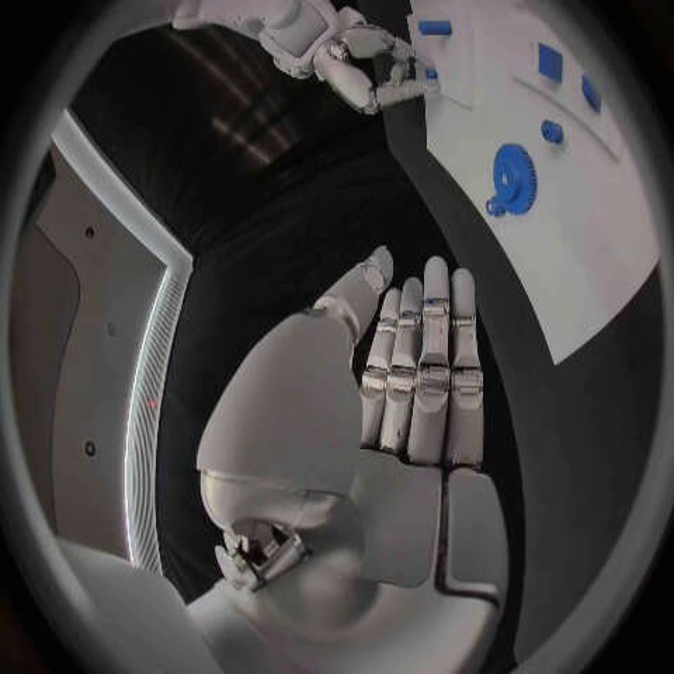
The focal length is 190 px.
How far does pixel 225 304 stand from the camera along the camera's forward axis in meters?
1.205

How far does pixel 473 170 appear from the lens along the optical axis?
0.613 feet

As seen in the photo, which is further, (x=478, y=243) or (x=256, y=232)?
(x=256, y=232)

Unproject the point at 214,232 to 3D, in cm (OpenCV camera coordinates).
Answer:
(-112.1, -75.2, 139.5)

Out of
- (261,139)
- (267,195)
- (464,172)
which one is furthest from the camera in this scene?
(267,195)

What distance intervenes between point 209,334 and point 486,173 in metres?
1.524

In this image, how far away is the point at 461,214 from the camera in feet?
0.881

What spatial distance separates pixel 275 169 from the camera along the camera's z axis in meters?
1.133

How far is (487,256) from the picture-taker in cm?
23.1

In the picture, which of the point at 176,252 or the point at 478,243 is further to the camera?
the point at 176,252

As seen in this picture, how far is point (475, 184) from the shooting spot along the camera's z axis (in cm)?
19.7

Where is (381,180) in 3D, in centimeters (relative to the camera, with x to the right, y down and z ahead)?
(26.3, -78.4, 102.1)

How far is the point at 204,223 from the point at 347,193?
123.1 centimetres

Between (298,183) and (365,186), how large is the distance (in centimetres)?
55.4

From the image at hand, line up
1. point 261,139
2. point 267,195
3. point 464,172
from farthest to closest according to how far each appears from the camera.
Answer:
point 267,195, point 261,139, point 464,172

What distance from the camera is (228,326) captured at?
44.95 inches

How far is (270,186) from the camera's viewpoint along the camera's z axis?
1235 millimetres

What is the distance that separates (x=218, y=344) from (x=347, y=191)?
1.195 m

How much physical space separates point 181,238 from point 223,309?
0.863 m

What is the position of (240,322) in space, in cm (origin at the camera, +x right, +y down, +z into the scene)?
(-62.2, -7.5, 111.0)

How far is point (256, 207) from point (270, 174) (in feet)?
0.907

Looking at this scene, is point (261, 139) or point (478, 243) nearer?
point (478, 243)

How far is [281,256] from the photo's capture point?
114.4cm
